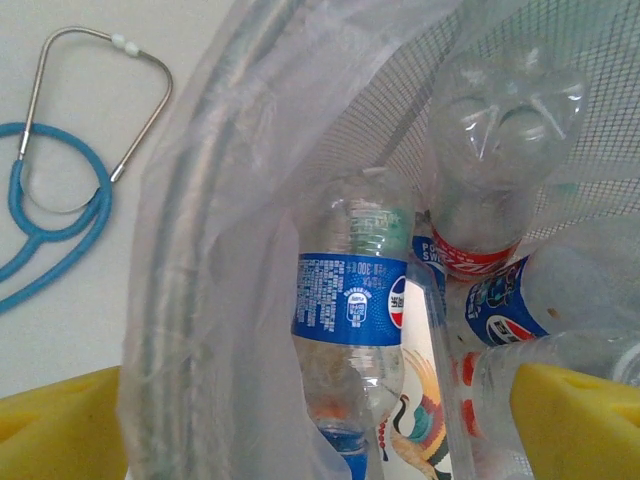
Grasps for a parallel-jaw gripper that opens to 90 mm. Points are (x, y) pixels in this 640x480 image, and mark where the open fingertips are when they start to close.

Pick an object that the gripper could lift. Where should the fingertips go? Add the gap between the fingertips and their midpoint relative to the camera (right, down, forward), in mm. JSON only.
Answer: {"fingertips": [[110, 57], [128, 31]], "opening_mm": 31, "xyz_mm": [-184, -178, 356]}

